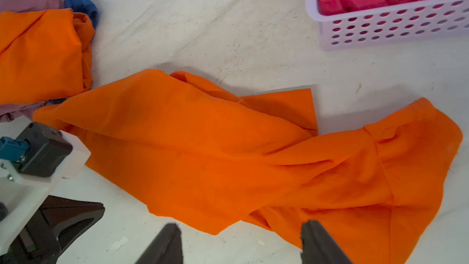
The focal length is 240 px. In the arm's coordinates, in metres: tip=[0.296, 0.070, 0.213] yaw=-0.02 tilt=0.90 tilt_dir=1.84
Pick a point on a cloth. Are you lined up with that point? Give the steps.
Cloth: pixel (221, 158)
Spot straight below the gripper: (298, 216)
Error right in the image ≈ -0.089 m
Error up in the image ≈ 0.060 m
Image right, in the arm's axes = (cos(yaw), sin(yaw)) = (cos(-0.02), sin(-0.02)) = (1.000, -0.020)
Image up, in the arm's axes = (-sin(yaw), cos(yaw)) = (0.020, 1.000)
Move = error right × image right + error up × image up = -0.089 × (1.000, -0.020) + 0.060 × (0.020, 1.000) = (-0.088, 0.062) m
New position = tip + move = (0.296, 0.070) + (-0.088, 0.062) = (0.208, 0.132) m
Distance to move = √((-0.088)² + 0.062²) = 0.108 m
Lined up (within 0.02 m)? 0.108 ≥ 0.02, so no
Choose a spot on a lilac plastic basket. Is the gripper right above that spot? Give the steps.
Lilac plastic basket: pixel (449, 16)
Spot straight below the gripper: (298, 216)
Error right in the image ≈ 0.170 m
Error up in the image ≈ 0.174 m
Image right, in the arm's axes = (cos(yaw), sin(yaw)) = (cos(-0.02), sin(-0.02)) = (1.000, -0.020)
Image up, in the arm's axes = (-sin(yaw), cos(yaw)) = (0.020, 1.000)
Move = error right × image right + error up × image up = 0.170 × (1.000, -0.020) + 0.174 × (0.020, 1.000) = (0.173, 0.171) m
New position = tip + move = (0.296, 0.070) + (0.173, 0.171) = (0.469, 0.241) m
Distance to move = √(0.173² + 0.171²) = 0.243 m
Lined up (within 0.02 m)? 0.243 ≥ 0.02, so no
